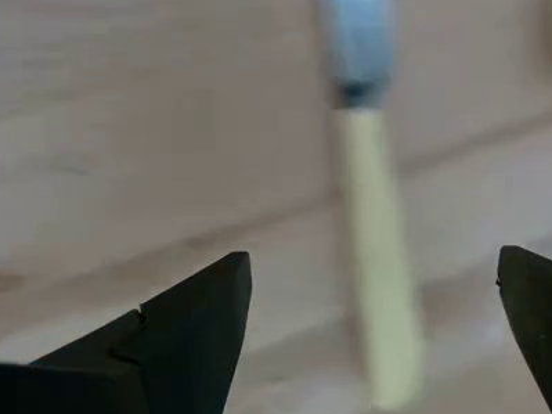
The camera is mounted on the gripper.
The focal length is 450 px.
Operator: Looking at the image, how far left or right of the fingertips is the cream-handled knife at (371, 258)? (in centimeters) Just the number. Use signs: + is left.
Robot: -0.3
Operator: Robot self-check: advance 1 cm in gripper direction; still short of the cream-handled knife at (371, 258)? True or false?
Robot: True.
